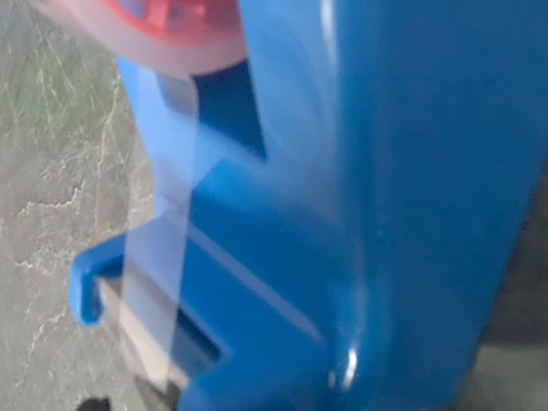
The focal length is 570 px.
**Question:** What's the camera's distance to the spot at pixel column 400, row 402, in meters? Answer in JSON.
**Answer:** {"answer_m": 0.084}

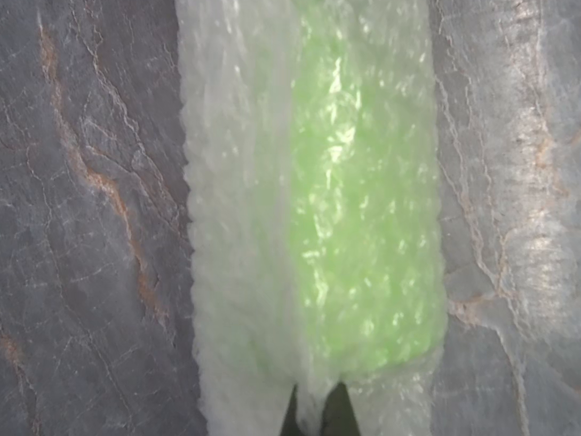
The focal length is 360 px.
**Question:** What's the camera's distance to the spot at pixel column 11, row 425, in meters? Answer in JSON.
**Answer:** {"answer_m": 0.233}

